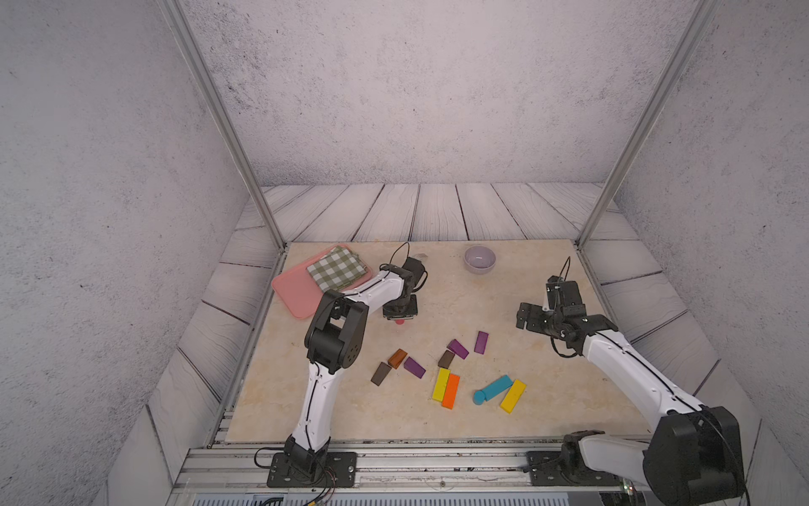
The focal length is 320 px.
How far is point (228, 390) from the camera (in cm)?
92.2
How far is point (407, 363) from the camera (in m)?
0.899
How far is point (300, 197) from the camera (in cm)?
111.9
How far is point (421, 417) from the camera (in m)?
0.829
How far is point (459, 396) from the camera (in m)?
0.861
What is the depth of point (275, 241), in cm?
123.8
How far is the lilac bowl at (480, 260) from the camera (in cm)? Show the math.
Opposite edges: (463, 260), (496, 260)
Physical size ~ 11.7 cm
Size in the image = 496 - 463 = 33 px
Distance = focal length * physical size / size in the image = 320 * 11.7 / 33 = 113.5 cm
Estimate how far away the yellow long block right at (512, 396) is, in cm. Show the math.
Opposite edges: (505, 411), (520, 380)
Physical size ~ 9.2 cm
Size in the image = sqrt((520 - 505)**2 + (411 - 380)**2) = 34 px
Distance = focal length * physical size / size in the image = 320 * 9.2 / 34 = 86.6 cm
